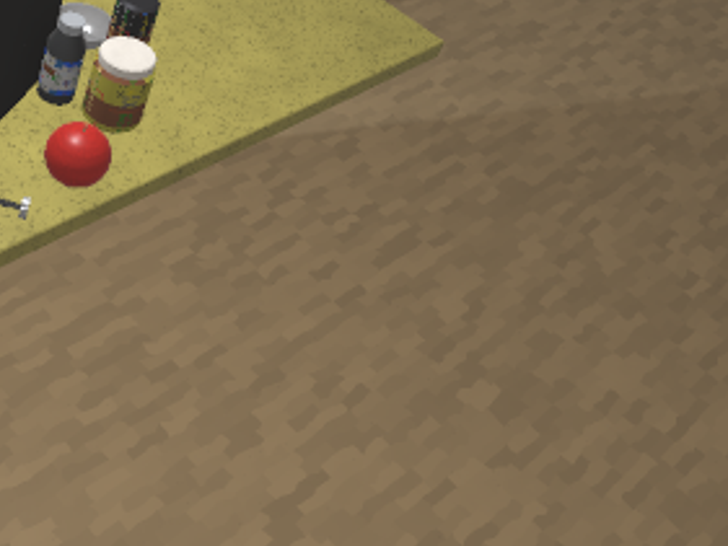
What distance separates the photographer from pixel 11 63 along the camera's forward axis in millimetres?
1277

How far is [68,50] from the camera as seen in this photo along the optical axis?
133.9 cm

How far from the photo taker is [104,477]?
6.841 feet

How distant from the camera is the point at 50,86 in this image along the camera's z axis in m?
1.372

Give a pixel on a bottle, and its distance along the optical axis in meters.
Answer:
(63, 60), 1.346 meters

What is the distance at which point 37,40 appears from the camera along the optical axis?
1.330 m

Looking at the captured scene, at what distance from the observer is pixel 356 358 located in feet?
8.262
